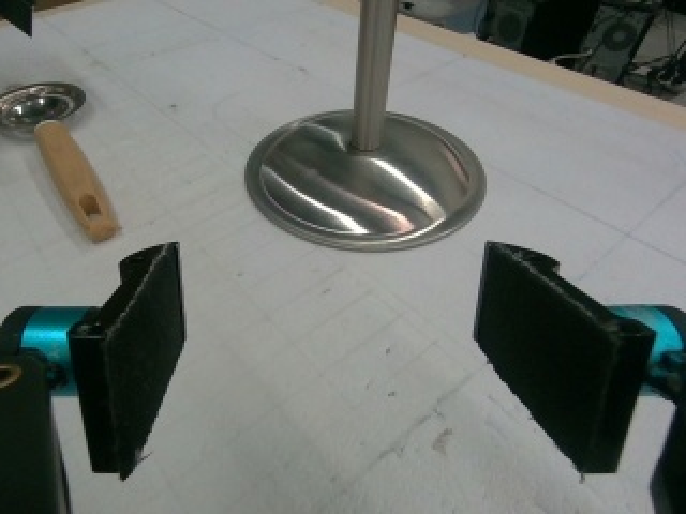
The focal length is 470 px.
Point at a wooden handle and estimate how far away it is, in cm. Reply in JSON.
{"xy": [73, 174], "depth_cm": 27.5}
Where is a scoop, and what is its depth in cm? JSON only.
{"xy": [28, 112], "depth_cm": 35.7}
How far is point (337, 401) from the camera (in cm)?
18.3
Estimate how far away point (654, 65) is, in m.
1.652
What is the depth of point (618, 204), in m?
0.259
